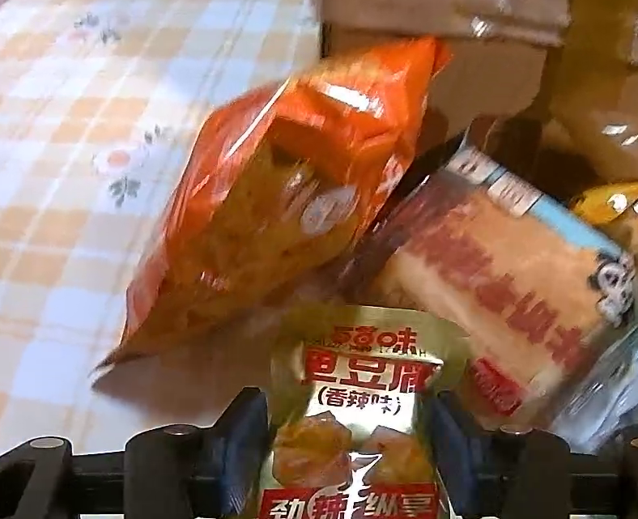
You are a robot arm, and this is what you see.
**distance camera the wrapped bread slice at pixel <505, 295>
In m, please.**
0.19 m

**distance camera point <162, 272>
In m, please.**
0.17 m

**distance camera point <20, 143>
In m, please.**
0.30 m

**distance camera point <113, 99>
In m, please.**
0.33 m

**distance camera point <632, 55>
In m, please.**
0.21 m

